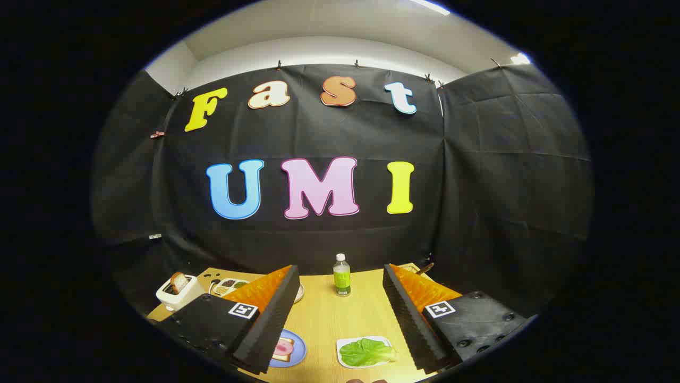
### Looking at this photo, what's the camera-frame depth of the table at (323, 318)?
Around 0.432 meters.

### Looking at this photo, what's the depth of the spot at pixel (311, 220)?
Around 0.795 meters.

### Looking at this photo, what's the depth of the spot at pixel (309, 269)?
Around 0.806 meters.

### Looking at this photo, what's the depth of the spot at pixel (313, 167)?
Around 0.779 meters.

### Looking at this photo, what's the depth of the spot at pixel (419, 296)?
Around 0.085 meters.

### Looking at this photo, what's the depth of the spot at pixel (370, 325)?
Around 0.392 meters.

